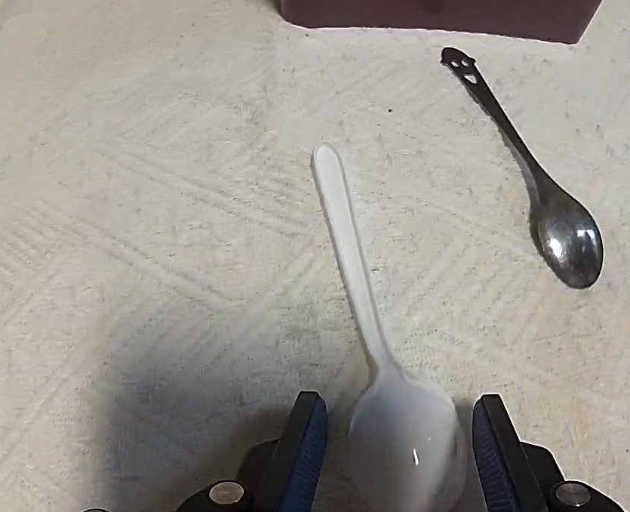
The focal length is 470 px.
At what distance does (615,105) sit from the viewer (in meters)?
0.200

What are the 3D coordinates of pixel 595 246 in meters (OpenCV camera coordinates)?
(0.104, -0.005, 0.150)

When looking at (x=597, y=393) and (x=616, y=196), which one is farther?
(x=616, y=196)

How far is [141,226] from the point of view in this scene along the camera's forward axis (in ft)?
0.519

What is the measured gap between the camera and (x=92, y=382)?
131 millimetres

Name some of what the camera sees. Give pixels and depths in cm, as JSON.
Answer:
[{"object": "white plastic spoon", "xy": [346, 255], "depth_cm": 15.2}, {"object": "white cloth", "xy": [131, 225], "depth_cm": 15.8}, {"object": "smiley handle", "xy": [462, 66], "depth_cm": 20.5}, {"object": "grey spoon", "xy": [571, 245], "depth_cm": 15.1}]

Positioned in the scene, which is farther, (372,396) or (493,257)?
(493,257)

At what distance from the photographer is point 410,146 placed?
0.177m

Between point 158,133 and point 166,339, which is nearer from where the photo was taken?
point 166,339

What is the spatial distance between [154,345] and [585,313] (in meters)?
0.146

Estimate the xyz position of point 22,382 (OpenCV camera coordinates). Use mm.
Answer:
(-101, 40, 130)

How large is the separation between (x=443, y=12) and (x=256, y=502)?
230 millimetres

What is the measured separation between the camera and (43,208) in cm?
16.3

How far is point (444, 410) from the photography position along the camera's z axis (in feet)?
0.415

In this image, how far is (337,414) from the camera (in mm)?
127

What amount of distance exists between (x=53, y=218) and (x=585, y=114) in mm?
242

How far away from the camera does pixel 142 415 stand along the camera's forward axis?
0.127m

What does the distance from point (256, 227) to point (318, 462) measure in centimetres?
8.2
